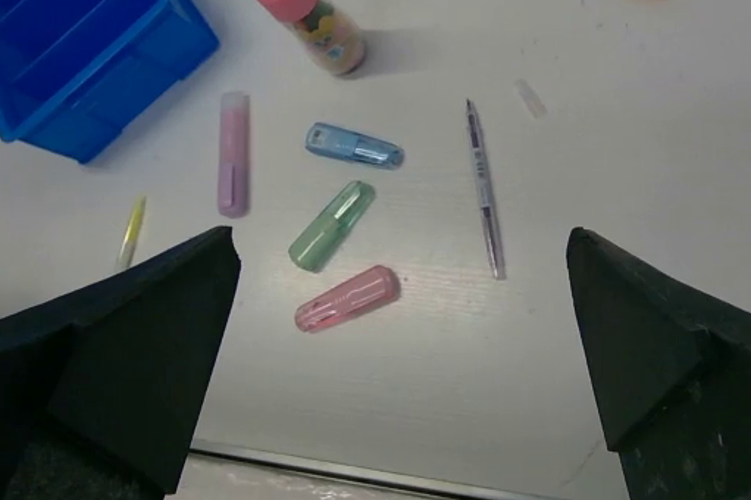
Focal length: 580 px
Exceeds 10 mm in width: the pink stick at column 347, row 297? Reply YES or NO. YES
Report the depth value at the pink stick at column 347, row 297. 17.3 in
